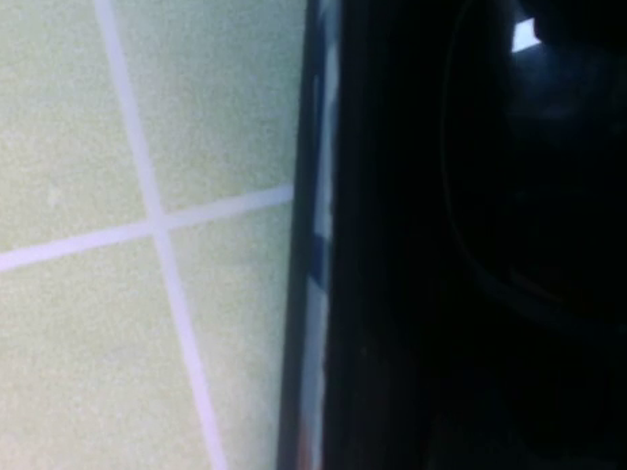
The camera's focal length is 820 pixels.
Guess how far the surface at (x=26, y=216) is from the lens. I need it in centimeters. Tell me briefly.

The distance from the camera to the surface at (x=26, y=216) is 13.7 centimeters.

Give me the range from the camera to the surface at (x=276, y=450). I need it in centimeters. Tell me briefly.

The estimated depth of the surface at (x=276, y=450) from the camera is 14.2 centimeters.

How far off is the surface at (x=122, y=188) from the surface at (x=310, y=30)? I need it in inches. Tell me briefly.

The 3D distance between the surface at (x=310, y=30) and the surface at (x=122, y=188) comes to 1.6 inches.

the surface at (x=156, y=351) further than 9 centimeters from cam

Yes

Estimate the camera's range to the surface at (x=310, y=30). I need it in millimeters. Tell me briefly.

Seen from the camera, the surface at (x=310, y=30) lies at a depth of 139 millimeters.

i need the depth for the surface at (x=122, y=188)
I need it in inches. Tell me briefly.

Looking through the camera, the surface at (x=122, y=188) is about 5.4 inches away.

